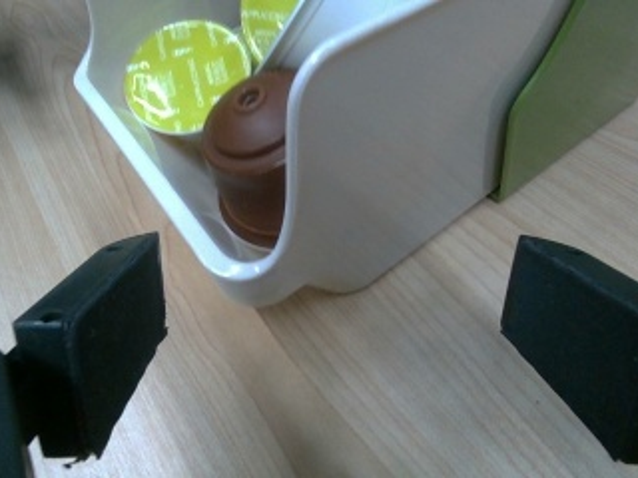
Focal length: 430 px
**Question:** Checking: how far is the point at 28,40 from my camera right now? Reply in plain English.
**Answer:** From the lens, the point at 28,40 is about 28.7cm away.

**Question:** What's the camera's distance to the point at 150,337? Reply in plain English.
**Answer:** The point at 150,337 has a depth from the camera of 8.3cm.

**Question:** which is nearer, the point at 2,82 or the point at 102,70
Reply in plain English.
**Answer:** The point at 2,82 and the point at 102,70 differ in depth, and the closer of them is the point at 102,70.

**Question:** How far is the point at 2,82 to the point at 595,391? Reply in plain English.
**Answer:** The actual distance between the point at 2,82 and the point at 595,391 is close to 33.0cm.

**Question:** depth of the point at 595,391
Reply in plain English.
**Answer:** The estimated depth of the point at 595,391 from the camera is 7.6cm.

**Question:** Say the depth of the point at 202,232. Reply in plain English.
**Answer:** Looking through the camera, the point at 202,232 is about 11.8cm away.

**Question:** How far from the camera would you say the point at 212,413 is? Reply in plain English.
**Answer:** The point at 212,413 sits 14.5cm from the camera.

